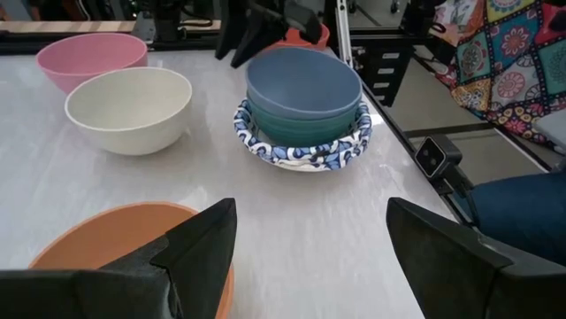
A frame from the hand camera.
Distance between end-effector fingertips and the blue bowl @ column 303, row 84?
32.4 centimeters
